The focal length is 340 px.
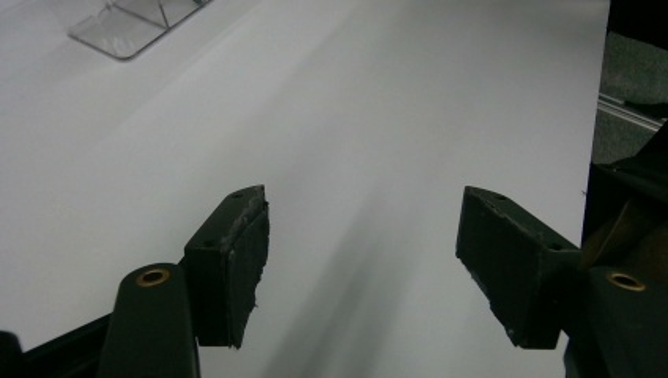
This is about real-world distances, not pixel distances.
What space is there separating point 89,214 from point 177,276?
14.8cm

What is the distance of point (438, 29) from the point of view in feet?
0.93

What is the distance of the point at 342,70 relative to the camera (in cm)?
24.9

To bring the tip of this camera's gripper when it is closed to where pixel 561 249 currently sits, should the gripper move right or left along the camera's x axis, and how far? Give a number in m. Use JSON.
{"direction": "right", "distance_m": 0.037}

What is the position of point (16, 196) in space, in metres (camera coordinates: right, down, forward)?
(-0.168, 0.004, 0.179)

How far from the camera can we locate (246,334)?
155 mm

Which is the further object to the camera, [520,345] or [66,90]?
[66,90]

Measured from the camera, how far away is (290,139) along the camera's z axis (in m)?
0.21

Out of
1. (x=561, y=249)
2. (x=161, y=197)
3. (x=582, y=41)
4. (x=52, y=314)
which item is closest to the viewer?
(x=561, y=249)

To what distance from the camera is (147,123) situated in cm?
21.0

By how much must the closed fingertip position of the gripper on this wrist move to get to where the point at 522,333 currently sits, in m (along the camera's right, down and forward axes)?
(0.031, 0.024, -0.040)

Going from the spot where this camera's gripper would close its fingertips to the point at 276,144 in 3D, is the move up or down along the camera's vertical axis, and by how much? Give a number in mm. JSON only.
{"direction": "up", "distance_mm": 35}

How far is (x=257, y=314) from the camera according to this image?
16.0cm

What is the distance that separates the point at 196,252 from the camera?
0.07 metres

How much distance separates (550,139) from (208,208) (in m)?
0.23

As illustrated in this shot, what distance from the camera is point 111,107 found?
0.702ft

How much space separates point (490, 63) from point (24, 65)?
0.33m

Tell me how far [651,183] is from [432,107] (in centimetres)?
26.7

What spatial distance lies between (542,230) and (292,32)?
0.24 meters

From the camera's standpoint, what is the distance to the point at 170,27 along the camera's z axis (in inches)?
10.07

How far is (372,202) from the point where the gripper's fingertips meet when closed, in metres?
0.08

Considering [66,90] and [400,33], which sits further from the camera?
[400,33]

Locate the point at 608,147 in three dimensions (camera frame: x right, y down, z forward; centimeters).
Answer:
(86.2, -13.2, 106.4)

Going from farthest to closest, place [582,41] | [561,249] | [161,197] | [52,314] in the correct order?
[582,41], [161,197], [52,314], [561,249]

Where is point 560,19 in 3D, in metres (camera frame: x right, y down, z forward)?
(0.206, -0.155, 0.309)

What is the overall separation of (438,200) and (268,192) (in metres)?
0.10

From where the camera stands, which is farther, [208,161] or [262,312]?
[208,161]
